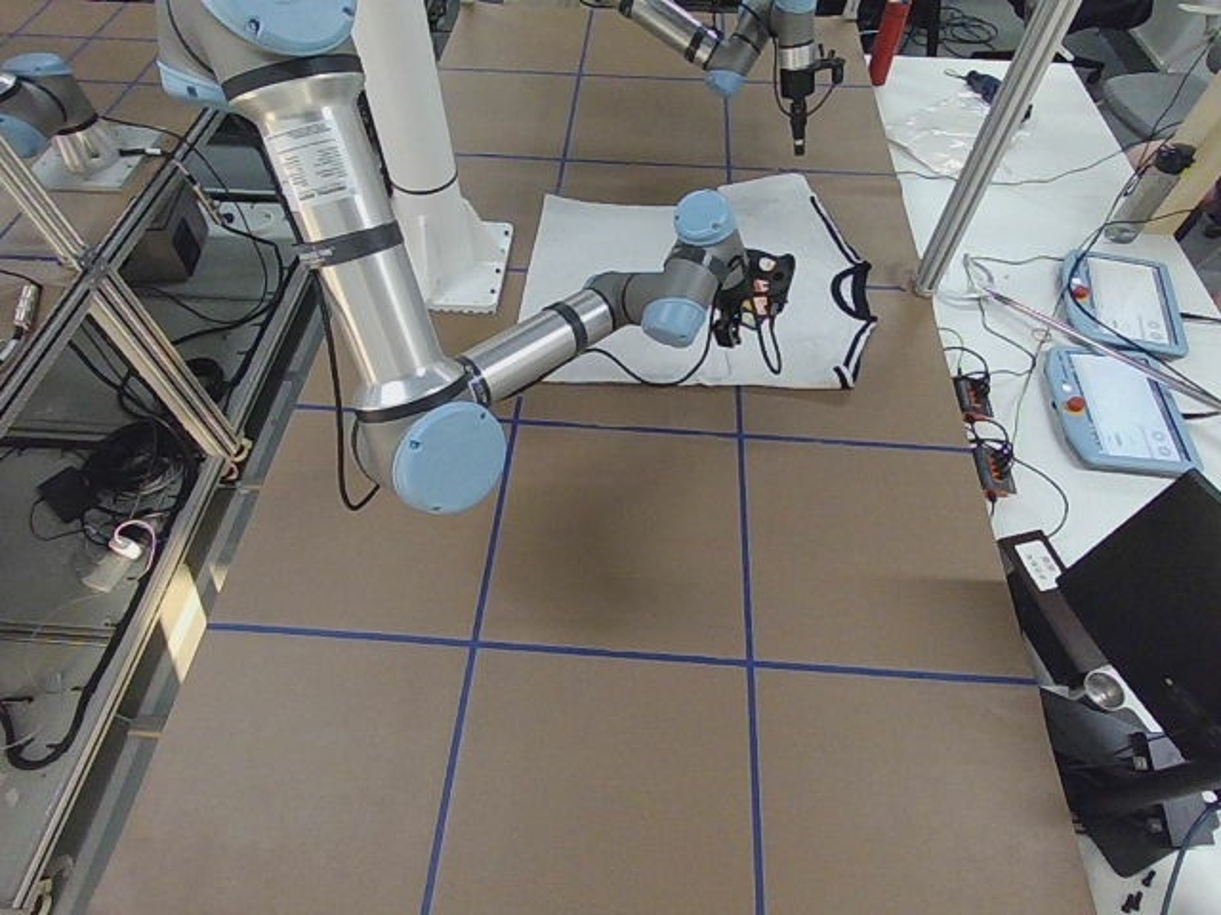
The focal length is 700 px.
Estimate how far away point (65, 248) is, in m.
1.485
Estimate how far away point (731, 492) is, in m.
1.176
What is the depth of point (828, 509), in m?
1.154
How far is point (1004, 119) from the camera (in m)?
1.124
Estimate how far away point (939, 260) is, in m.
1.360
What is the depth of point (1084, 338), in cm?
148.4
